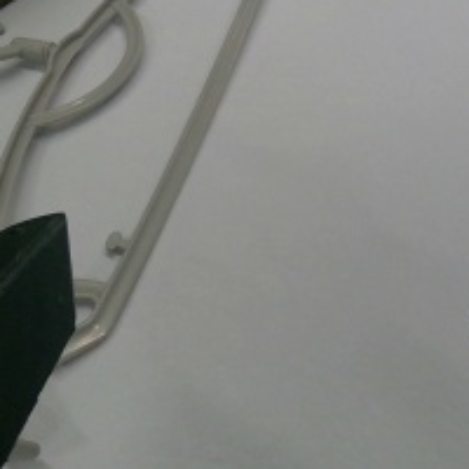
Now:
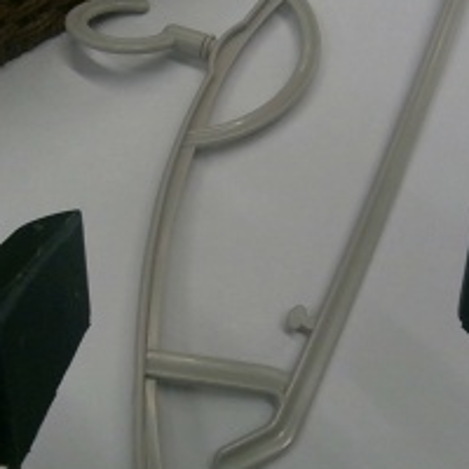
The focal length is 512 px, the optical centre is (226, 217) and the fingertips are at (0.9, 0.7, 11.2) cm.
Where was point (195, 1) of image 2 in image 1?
[43, 20]
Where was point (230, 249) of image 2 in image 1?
[63, 201]
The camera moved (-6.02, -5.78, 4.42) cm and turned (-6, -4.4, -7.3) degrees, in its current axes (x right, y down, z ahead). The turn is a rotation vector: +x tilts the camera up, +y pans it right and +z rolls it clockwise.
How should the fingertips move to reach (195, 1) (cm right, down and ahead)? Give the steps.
Same point in image 1: (43, 20)
Lens distortion: small
With the camera's turn undone = (43, 20) rotated by (6, 4.4, 7.3) degrees = (109, -59)
Disparity in x = 109 - 195 = -86 px
Pixels from centre = 109 - 226 = -117 px
Depth = (focal length × move right - pixels from centre × move ahead) / disparity = (512 × (-6.02) - (-117) × 4.42) / (-86) = (-3082.24 - (-517.14)) / (-86) = -2565.1 / (-86) = 29.8 cm
Right of the camera = (x - centre x) × depth / focal length = (195 - 226) × 29.8 / 512 = -1.8 cm
Down from the camera = (y - centre y) × depth / focal length = (1 - 217) × 29.8 / 512 = -12.6 cm
From the fingertips = (right, down, depth) - fingertips = (-1.8, -12.6, 29.8) - (0.9, 0.7, 11.2) = (-2.7, -13.3, 18.6) cm
If I closed now, would that point be between the fingertips? no
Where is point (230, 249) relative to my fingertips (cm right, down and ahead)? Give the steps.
Same point in image 1: (63, 201)
Lens distortion: small
With the camera's turn undone = (63, 201) rotated by (6, 4.4, 7.3) degrees = (110, 130)
Disparity in x = 110 - 230 = -120 px
Pixels from centre = 110 - 226 = -116 px
Depth = (focal length × move right - pixels from centre × move ahead) / disparity = (512 × (-6.02) - (-116) × 4.42) / (-120) = (-3082.24 - (-512.72)) / (-120) = -2569.52 / (-120) = 21.4 cm
Right of the camera = (x - centre x) × depth / focal length = (230 - 226) × 21.4 / 512 = 0.2 cm
Down from the camera = (y - centre y) × depth / focal length = (249 - 217) × 21.4 / 512 = 1.3 cm
From the fingertips = (right, down, depth) - fingertips = (0.2, 1.3, 21.4) - (0.9, 0.7, 11.2) = (-0.7, 0.6, 10.2) cm
If I closed now, would that point be between the fingertips? no
